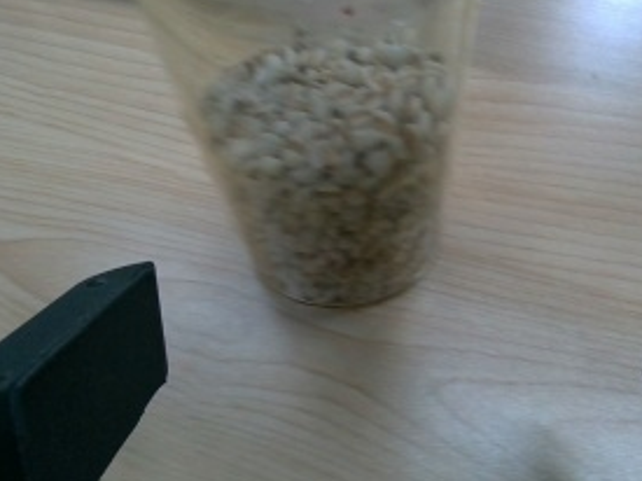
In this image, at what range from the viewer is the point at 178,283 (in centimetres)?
15.8

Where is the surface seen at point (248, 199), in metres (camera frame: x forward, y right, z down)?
(0.115, -0.016, -0.009)

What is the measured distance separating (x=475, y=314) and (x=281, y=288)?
5.6 cm

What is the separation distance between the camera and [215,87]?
0.405ft

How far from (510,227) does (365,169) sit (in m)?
0.074

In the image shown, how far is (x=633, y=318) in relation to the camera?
0.133 meters

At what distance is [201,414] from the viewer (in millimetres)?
133

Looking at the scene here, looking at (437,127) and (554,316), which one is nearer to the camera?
(437,127)

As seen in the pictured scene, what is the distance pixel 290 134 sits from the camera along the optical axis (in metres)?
0.106

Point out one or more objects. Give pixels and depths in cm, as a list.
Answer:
- grain jar (332, 148): 10.2 cm

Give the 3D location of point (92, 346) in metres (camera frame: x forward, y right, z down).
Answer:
(0.069, -0.030, 0.014)

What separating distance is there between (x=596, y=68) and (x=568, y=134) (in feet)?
0.136

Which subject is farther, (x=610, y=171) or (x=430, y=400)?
(x=610, y=171)

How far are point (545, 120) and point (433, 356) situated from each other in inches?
4.08

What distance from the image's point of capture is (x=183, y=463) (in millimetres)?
126

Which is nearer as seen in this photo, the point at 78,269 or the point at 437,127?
the point at 437,127

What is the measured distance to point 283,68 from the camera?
12.3 centimetres

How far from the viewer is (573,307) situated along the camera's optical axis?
0.453 feet
